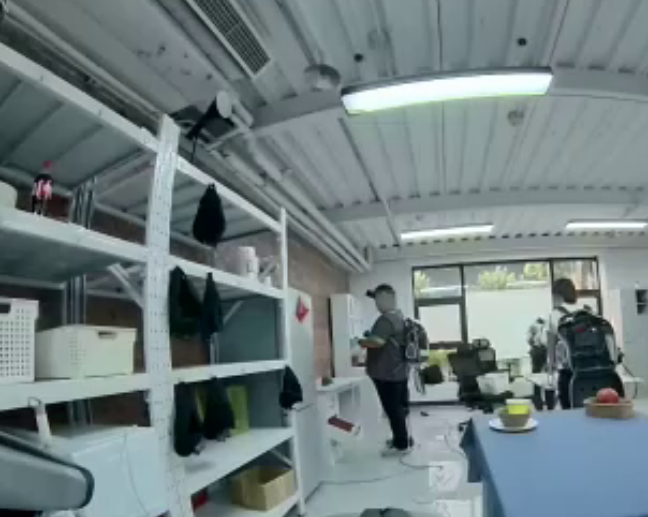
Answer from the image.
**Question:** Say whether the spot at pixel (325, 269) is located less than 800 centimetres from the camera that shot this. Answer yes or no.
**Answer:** Yes.

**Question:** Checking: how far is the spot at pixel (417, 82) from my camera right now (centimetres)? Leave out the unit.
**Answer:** 179.2

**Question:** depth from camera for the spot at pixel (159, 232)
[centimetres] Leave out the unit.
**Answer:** 121.9

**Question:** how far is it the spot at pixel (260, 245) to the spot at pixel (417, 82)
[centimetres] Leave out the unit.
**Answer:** 163.8

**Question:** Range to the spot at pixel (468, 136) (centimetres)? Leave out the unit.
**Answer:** 284.4

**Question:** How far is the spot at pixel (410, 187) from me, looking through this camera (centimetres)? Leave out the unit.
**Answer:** 383.2

